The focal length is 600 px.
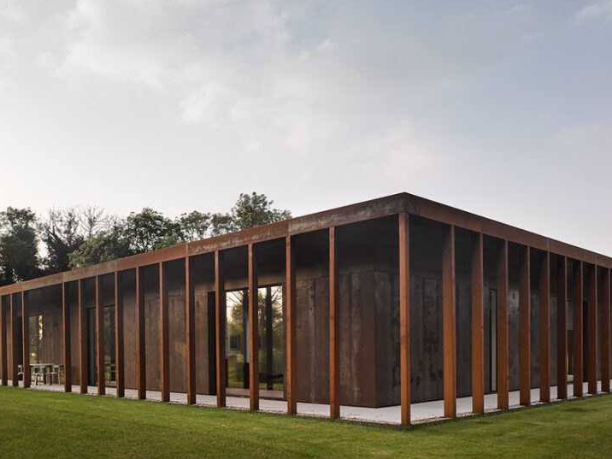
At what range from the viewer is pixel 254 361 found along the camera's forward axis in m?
11.0

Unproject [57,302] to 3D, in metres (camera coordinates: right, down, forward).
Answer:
(-8.94, 2.62, 21.62)

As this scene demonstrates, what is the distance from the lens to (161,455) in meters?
7.33

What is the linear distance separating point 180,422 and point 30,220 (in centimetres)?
4192

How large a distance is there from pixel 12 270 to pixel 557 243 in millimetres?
41474

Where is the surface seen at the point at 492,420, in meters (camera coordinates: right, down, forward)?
(2.97, 3.03, 9.58)

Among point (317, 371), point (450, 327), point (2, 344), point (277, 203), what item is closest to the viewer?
point (450, 327)

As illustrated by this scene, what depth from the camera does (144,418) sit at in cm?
1023

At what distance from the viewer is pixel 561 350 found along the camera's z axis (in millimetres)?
13160

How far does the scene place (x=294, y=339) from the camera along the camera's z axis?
1032 centimetres

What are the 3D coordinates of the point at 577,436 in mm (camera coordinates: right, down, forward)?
(3716, 2833, 8270)

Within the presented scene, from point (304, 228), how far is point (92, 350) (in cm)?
1269

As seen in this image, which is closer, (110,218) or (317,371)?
(317,371)

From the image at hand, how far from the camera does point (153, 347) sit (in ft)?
55.2

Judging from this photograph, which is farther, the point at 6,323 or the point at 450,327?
the point at 6,323

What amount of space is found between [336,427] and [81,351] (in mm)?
10458

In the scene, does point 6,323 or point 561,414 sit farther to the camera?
point 6,323

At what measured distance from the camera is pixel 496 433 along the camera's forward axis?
8330 mm

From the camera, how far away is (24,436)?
29.3 feet

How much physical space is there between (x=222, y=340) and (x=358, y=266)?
3.14 metres

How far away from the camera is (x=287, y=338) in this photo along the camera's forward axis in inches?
406

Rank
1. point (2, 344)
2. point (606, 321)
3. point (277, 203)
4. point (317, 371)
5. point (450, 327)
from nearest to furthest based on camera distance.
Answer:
point (450, 327) → point (317, 371) → point (606, 321) → point (2, 344) → point (277, 203)

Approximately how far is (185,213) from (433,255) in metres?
34.1
